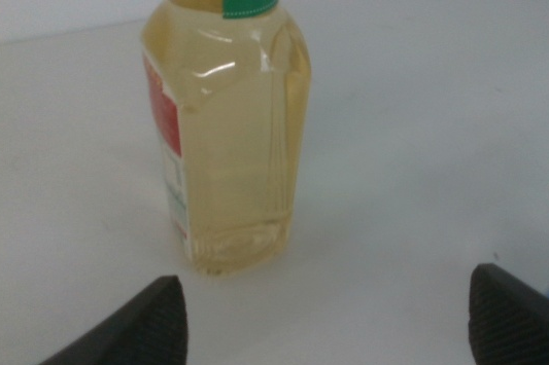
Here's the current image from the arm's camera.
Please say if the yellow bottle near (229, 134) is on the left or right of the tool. left
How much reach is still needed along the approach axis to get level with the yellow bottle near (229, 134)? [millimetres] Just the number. 86
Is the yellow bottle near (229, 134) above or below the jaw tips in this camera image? above
